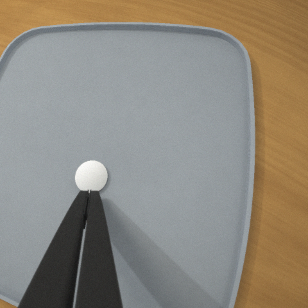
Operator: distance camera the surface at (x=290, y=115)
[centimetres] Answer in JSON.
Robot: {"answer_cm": 18.3}
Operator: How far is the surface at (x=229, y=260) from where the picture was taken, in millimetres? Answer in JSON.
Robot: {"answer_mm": 147}
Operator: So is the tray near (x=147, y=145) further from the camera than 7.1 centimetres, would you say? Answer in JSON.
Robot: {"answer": true}
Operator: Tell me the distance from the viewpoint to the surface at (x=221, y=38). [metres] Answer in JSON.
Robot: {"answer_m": 0.209}
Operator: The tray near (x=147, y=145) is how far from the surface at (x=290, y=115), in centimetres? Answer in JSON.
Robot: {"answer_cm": 12.2}
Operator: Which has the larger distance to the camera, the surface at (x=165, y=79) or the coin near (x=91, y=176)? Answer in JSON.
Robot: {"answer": "surface at (x=165, y=79)"}
